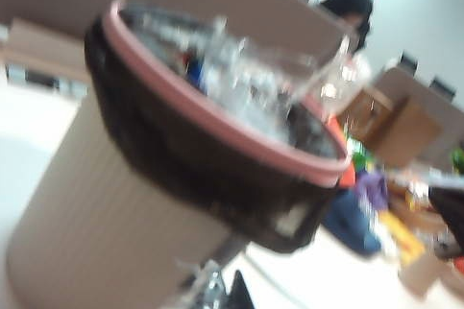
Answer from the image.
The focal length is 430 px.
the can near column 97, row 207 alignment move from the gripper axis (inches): left 5, then down 6
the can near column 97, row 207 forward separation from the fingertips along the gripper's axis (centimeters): 19
